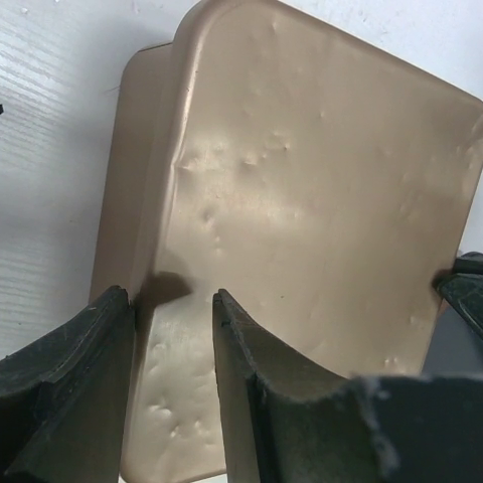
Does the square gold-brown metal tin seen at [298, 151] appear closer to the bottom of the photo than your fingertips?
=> No.
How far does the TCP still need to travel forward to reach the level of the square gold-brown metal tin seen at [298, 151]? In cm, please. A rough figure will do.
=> 5 centimeters.
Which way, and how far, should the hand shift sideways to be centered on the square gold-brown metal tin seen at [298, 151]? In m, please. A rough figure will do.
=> Right by 0.05 meters.
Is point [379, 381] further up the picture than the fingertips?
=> No.
